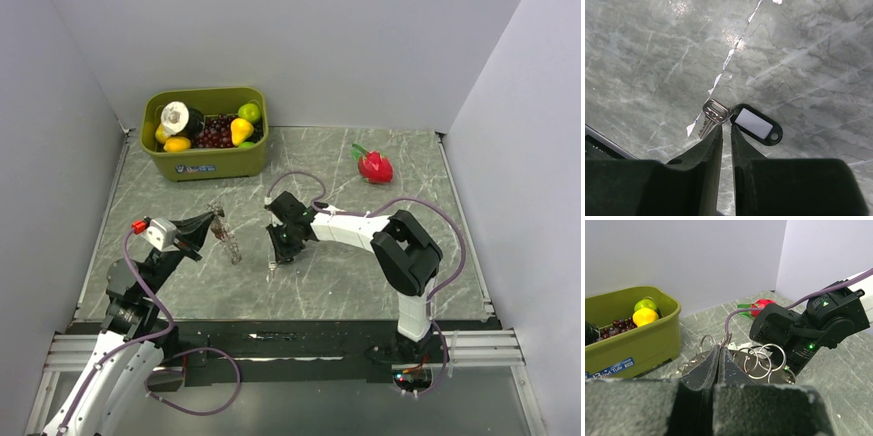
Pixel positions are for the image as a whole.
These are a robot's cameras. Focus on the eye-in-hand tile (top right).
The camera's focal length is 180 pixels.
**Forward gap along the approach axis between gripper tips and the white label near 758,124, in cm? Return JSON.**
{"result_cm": 0.6}

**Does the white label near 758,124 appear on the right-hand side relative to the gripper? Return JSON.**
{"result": true}

